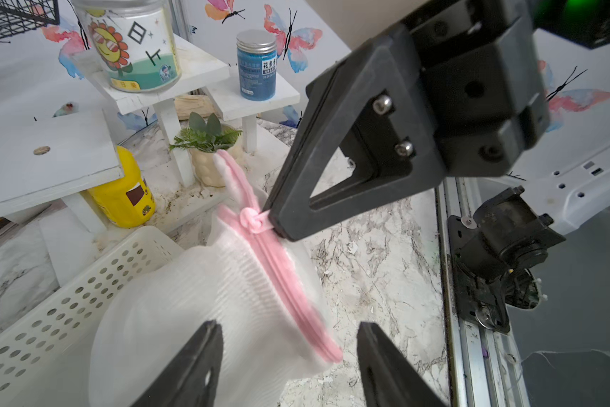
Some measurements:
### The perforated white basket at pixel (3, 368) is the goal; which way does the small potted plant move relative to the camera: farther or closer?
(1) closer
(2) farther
1

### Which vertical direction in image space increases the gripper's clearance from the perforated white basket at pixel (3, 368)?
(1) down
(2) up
2

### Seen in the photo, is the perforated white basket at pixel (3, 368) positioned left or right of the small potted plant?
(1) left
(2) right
1

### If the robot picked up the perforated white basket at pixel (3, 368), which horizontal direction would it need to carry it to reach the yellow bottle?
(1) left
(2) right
2

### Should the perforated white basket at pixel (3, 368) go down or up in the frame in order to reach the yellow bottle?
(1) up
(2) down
1

